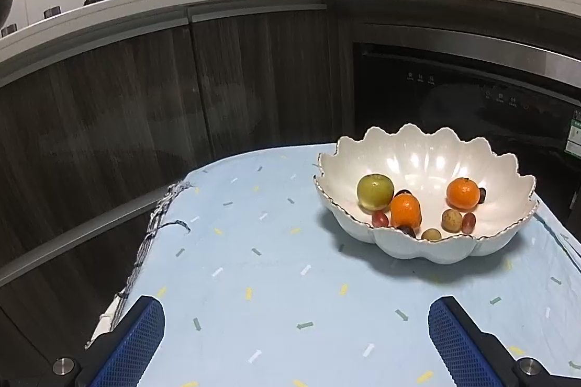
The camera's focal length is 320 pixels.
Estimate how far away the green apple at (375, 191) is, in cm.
39.4
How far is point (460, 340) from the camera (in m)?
0.083
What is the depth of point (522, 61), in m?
0.423
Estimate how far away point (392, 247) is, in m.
0.293
